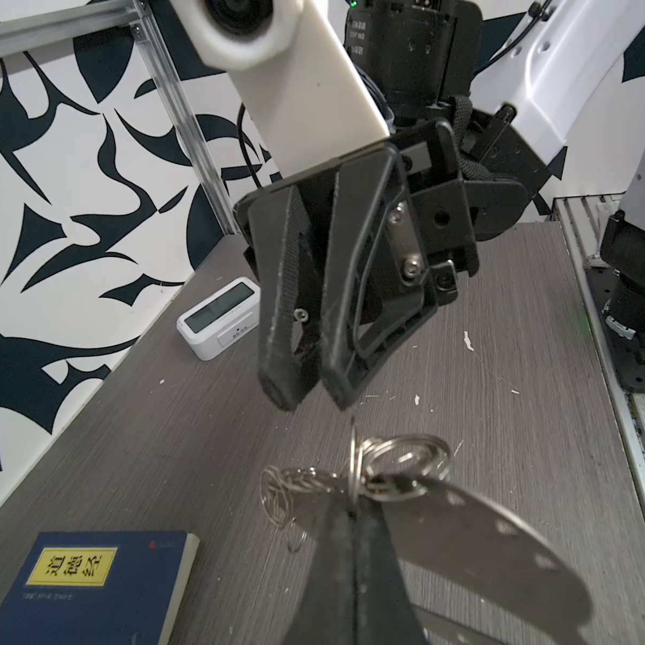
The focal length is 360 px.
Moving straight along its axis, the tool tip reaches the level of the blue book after 14.1 centimeters.
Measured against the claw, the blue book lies left.
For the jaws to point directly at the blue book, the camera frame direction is down.
